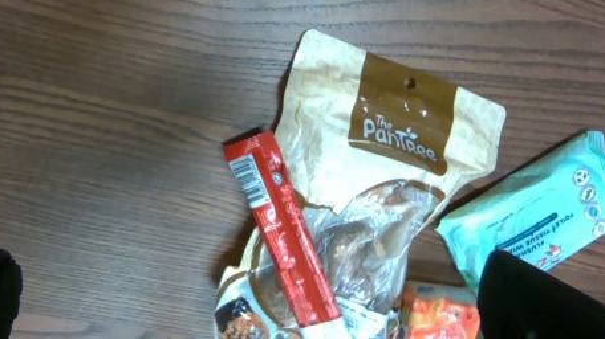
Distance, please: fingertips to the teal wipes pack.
The gap is 290 millimeters.

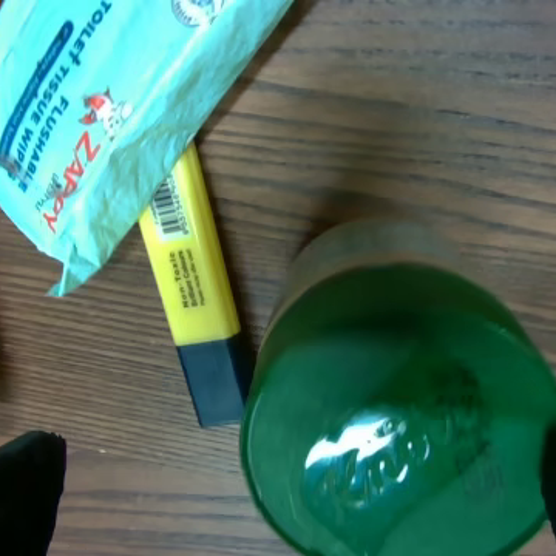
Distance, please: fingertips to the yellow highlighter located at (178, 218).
The gap is 97 millimeters.

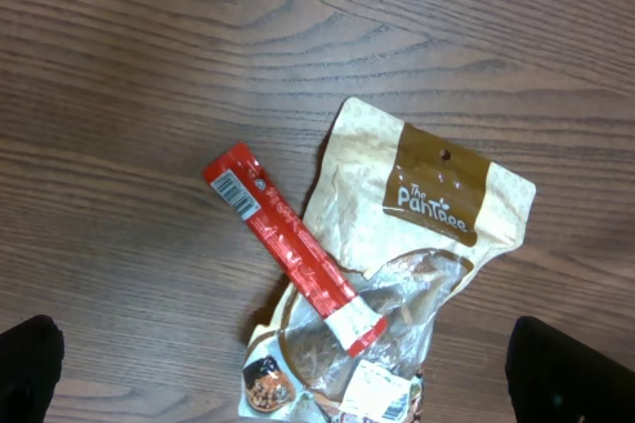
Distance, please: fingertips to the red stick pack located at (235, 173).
The gap is 177 millimeters.

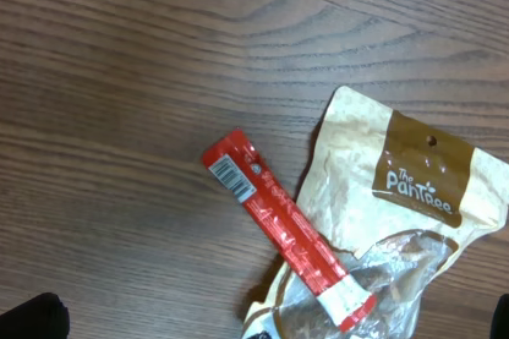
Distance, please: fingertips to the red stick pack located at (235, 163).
The gap is 176 millimeters.

